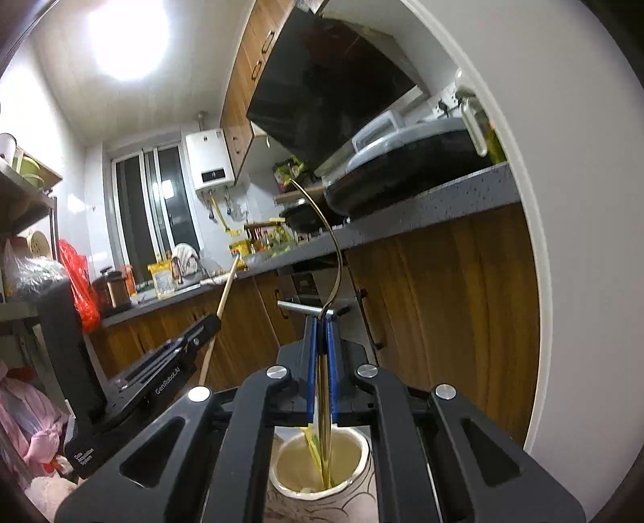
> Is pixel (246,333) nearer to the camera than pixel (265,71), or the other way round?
Pixel (265,71).
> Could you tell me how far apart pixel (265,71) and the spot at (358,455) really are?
1.359 metres.
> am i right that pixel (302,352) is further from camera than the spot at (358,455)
No.
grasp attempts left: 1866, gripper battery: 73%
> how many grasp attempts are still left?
There are 1866 grasp attempts left.
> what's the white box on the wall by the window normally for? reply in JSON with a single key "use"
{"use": "heating water"}
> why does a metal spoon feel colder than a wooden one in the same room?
Metal conducts heat away from your hand faster than wood does, so it feels colder at the same temperature.
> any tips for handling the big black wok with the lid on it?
Check that it's cool first, then keep it level and hold it firmly so the lid doesn't slide off.
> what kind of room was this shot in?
It's a small home kitchen.
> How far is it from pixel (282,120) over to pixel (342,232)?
1.033 metres.
